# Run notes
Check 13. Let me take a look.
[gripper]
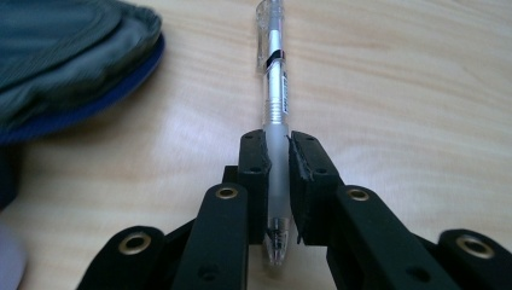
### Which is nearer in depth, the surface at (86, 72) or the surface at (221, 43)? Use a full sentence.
Comparing the surface at (86, 72) with the surface at (221, 43), the nearer to the camera is the surface at (86, 72).

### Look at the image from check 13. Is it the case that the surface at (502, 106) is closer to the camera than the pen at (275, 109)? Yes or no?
No.

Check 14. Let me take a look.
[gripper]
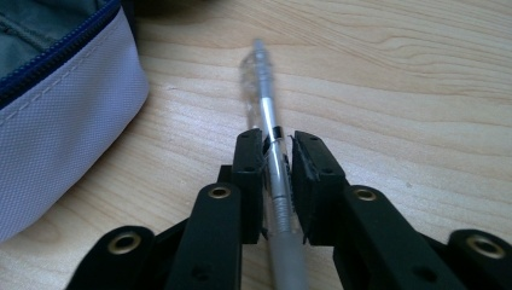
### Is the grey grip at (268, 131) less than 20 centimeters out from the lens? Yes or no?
Yes.

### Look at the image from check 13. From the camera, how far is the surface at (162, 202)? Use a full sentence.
The camera sees the surface at (162, 202) at a depth of 10.6 centimeters.

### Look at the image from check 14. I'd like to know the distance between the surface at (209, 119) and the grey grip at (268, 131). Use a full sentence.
The distance from the surface at (209, 119) to the grey grip at (268, 131) is 3.5 centimeters.

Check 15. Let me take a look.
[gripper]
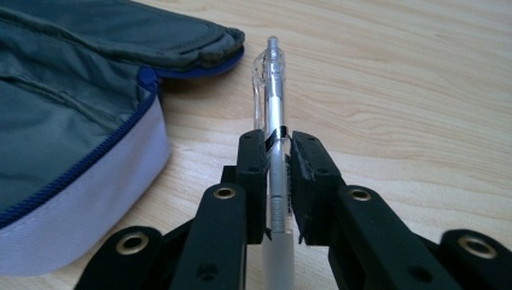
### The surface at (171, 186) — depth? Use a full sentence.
Relative to the camera, the surface at (171, 186) sits at a depth of 15.4 centimeters.

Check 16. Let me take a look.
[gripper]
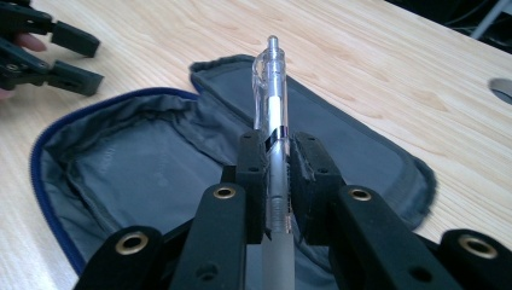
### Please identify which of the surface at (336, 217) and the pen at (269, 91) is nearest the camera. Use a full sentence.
Comparing the surface at (336, 217) and the pen at (269, 91), the smaller distance from the camera belongs to the surface at (336, 217).

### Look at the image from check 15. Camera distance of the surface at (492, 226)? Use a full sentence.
The surface at (492, 226) has a depth from the camera of 15.0 centimeters.

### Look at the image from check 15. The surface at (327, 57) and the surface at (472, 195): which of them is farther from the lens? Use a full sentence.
Of the pair the surface at (327, 57) and the surface at (472, 195), the one farther out is the surface at (327, 57).

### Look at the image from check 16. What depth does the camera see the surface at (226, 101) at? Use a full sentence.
Relative to the camera, the surface at (226, 101) sits at a depth of 20.8 centimeters.

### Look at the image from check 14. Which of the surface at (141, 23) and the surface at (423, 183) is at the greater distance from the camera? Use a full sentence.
Of the surface at (141, 23) and the surface at (423, 183), the one with the larger depth is the surface at (141, 23).

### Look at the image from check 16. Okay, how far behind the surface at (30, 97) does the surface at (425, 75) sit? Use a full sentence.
The camera's distance to the surface at (425, 75) is greater than its distance to the surface at (30, 97) by 5.6 centimeters.

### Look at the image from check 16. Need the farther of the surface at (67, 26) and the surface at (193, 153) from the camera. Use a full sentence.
Between the surface at (67, 26) and the surface at (193, 153), the more distant from the lens is the surface at (67, 26).

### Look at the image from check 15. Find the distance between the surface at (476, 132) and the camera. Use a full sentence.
The camera sees the surface at (476, 132) at a depth of 18.7 centimeters.

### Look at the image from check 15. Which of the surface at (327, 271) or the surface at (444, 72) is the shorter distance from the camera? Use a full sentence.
Between the surface at (327, 271) and the surface at (444, 72), the lens is nearest to the surface at (327, 271).

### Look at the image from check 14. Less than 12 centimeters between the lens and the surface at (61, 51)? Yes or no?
Yes.

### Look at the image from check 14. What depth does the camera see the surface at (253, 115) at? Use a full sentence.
The depth at the surface at (253, 115) is 12.1 centimeters.

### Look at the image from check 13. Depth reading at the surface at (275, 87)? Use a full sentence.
The camera sees the surface at (275, 87) at a depth of 11.1 centimeters.

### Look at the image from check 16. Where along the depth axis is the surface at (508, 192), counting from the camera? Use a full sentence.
Seen from the camera, the surface at (508, 192) lies at a depth of 21.9 centimeters.

